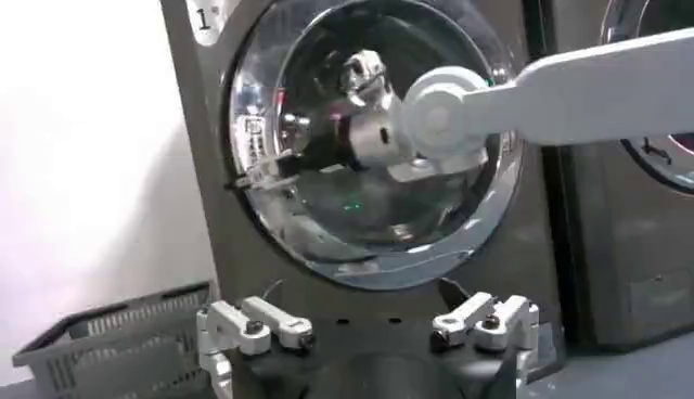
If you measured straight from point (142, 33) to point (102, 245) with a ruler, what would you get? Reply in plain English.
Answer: My estimate is 867 mm.
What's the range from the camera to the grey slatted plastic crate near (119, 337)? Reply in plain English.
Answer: Looks like 861 mm.
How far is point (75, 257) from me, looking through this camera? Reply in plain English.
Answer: About 1377 mm.
